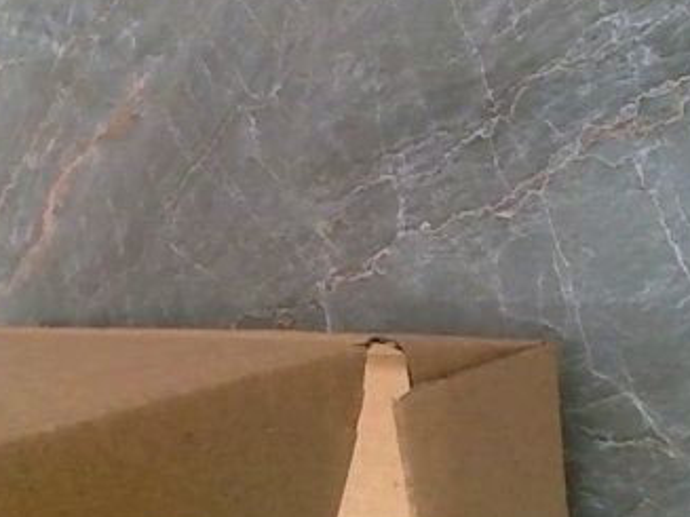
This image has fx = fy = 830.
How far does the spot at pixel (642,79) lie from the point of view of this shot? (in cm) ~16.9 cm
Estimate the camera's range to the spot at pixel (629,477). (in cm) ~17.1 cm
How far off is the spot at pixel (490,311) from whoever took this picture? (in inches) ~7.6 in
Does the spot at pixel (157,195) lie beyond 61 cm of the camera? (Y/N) N
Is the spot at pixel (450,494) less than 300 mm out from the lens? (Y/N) Y
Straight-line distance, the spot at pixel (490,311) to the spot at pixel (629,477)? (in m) ~0.046 m
